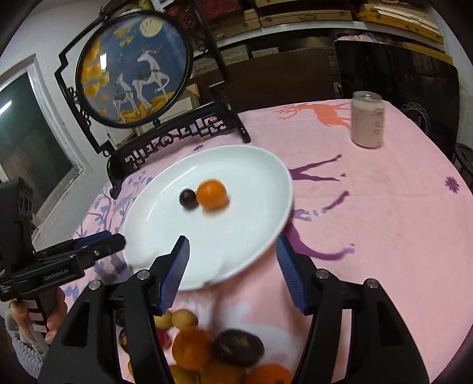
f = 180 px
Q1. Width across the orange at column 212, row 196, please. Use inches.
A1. 1.6

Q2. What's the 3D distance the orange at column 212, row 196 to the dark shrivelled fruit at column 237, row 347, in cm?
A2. 17.5

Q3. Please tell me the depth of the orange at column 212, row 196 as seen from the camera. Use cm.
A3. 23.1

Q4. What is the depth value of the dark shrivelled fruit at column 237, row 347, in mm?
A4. 101

